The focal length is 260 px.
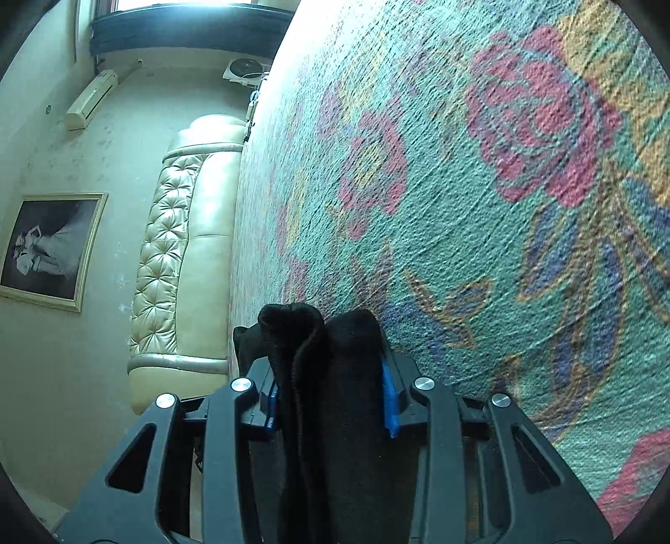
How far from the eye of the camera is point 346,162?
0.164 metres

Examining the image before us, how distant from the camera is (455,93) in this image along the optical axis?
2.95 inches

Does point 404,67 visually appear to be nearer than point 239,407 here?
No

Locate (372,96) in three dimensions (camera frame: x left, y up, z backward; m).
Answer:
(-0.024, 0.111, -0.134)

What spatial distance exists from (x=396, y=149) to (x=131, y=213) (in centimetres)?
196.2

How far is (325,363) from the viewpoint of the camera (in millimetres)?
93

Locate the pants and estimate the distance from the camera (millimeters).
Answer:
[326,355], 95 millimeters

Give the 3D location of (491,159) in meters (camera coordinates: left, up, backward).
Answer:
(-0.051, 0.036, -0.065)

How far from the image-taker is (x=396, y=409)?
67 mm

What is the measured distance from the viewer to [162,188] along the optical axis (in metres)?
1.305

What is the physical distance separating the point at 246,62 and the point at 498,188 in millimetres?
3023

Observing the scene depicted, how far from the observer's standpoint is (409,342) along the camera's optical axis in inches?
3.89

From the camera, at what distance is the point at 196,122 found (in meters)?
1.493

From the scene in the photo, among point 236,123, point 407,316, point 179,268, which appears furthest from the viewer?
point 236,123

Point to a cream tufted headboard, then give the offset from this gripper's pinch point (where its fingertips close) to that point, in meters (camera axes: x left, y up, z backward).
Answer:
(175,250), offset (0.868, 0.145, -1.071)

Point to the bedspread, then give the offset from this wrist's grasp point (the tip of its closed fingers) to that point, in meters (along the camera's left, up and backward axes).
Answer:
(460, 209), offset (-0.043, 0.058, 0.050)

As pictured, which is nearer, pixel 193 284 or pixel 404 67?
pixel 404 67

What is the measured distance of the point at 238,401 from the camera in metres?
0.066

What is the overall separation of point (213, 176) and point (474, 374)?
162.0cm

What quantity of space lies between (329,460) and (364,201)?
12.8cm
